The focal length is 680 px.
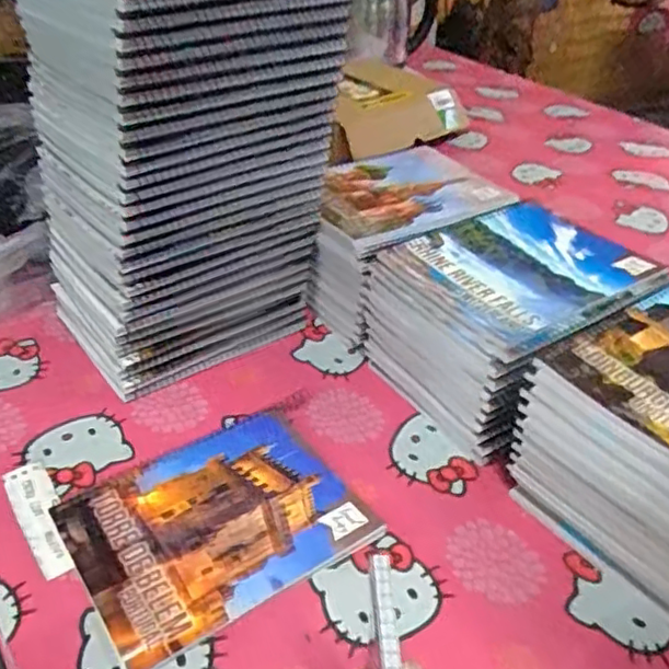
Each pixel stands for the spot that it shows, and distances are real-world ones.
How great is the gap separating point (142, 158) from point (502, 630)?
15.52 inches

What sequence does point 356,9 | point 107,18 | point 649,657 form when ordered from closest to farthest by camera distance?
point 107,18 < point 649,657 < point 356,9

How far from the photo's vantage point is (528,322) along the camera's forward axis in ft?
1.678

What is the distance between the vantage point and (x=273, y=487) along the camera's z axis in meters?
0.513

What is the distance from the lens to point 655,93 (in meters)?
2.275

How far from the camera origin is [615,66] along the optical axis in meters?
2.180

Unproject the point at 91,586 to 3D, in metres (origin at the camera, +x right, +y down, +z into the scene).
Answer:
(-0.161, 0.166, 0.439)

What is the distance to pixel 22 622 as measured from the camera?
1.377 feet

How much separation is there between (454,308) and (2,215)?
53.5cm

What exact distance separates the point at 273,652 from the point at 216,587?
0.055 metres

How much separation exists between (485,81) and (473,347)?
3.516 feet

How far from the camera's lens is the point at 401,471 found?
1.787ft

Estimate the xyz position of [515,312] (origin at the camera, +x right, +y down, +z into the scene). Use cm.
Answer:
(13.5, -1.6, 52.0)

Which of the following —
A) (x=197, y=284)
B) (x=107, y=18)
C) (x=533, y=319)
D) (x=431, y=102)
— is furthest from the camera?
(x=431, y=102)

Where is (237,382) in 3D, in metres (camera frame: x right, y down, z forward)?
(-0.089, 0.044, 0.612)

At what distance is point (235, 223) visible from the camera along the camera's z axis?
0.571 meters

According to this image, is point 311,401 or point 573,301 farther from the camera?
point 311,401

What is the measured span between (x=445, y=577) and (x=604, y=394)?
6.42 inches

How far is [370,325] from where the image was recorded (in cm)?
62.0

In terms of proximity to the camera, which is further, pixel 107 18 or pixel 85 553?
pixel 85 553

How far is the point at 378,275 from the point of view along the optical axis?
1.892 ft

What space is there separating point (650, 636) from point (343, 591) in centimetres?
19.9

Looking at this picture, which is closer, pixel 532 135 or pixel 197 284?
pixel 197 284
